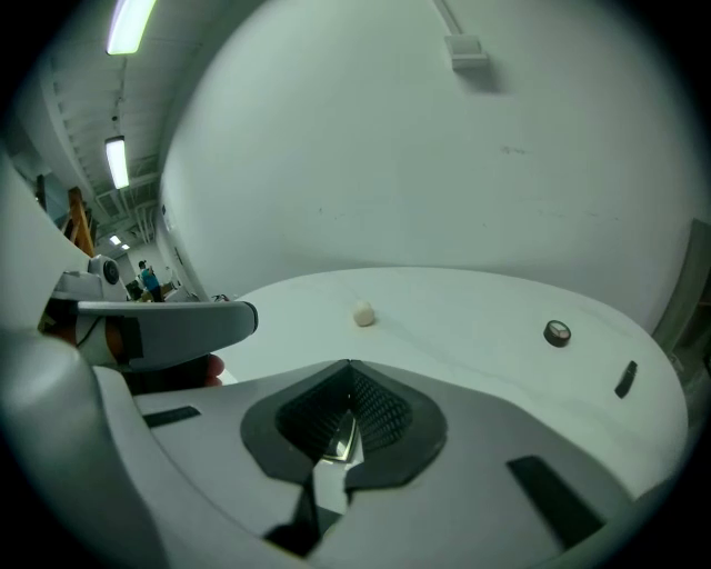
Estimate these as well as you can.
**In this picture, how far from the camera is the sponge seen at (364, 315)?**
Approx. 12.4 inches.

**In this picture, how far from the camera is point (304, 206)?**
Approx. 23.6 inches.

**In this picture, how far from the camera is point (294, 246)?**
Approx. 28.2 inches.

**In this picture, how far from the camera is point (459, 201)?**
Approx. 14.7 inches.

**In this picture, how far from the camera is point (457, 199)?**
Approx. 14.7 inches.

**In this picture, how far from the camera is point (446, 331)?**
Approx. 10.5 inches.

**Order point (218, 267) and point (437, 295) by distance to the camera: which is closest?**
Point (437, 295).

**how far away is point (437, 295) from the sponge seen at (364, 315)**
Approx. 7.2 inches.

